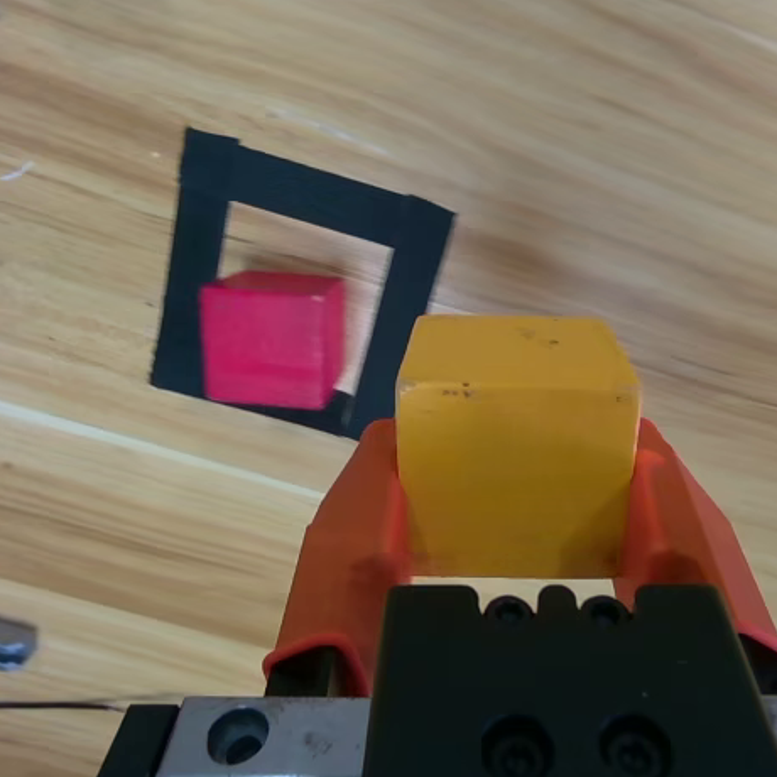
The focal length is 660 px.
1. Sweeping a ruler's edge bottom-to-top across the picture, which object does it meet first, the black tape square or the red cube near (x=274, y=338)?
The red cube
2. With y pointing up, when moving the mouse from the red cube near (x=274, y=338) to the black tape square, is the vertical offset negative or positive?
Positive
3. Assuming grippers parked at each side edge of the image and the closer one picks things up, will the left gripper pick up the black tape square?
Yes
